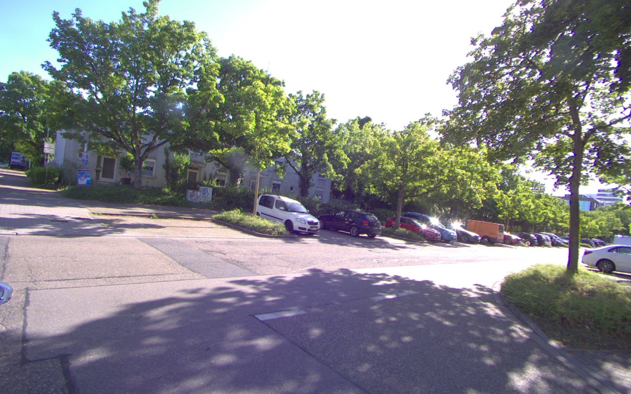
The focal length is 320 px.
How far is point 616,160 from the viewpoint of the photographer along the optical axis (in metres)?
9.76

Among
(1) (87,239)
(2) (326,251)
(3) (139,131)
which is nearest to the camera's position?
(1) (87,239)

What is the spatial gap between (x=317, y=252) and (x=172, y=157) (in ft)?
77.5

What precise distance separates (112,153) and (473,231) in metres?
30.8

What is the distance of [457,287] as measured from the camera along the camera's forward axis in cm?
781

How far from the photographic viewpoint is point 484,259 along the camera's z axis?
15257mm

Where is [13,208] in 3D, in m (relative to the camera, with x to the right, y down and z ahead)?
(-10.09, 0.10, 10.78)

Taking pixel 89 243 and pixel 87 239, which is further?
pixel 87 239

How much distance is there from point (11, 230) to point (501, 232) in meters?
33.2

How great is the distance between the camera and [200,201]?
68.3ft

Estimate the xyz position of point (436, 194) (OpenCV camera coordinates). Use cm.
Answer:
(1640, -148, 4462)

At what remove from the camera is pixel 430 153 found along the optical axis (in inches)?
808

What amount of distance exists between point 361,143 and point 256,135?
63.9ft

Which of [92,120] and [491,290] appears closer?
[491,290]

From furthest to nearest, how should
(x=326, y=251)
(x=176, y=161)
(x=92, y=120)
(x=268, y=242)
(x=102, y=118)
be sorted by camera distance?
(x=176, y=161), (x=102, y=118), (x=92, y=120), (x=268, y=242), (x=326, y=251)

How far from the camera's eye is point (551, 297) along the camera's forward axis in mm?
5843

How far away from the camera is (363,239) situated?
17.5 m

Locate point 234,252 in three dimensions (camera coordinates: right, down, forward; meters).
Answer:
(-2.20, 1.20, 8.60)

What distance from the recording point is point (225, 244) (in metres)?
9.95

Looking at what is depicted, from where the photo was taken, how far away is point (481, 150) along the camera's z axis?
12633 mm

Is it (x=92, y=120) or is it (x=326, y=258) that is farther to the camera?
(x=92, y=120)

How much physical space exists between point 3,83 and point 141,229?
4603 centimetres

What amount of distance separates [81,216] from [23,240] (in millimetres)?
4614
